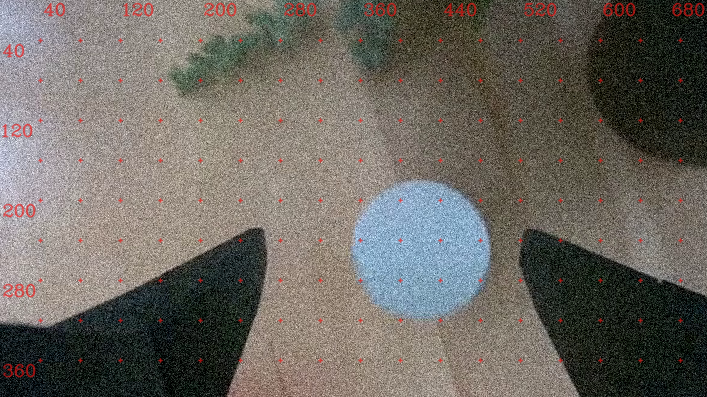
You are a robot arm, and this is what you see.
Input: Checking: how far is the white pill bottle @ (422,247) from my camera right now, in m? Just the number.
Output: 0.089
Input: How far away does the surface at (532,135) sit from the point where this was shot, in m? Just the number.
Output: 0.154
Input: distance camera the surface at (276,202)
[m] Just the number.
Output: 0.169
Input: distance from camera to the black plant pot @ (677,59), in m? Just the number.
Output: 0.104
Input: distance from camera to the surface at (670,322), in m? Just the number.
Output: 0.061
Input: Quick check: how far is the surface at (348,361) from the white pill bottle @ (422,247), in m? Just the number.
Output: 0.092
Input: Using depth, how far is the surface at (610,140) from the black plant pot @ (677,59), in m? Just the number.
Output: 0.049
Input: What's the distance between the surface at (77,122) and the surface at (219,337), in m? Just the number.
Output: 0.163
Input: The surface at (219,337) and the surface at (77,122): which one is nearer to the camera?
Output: surface at (219,337)
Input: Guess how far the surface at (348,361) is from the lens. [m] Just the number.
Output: 0.160
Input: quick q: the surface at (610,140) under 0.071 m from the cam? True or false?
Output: false
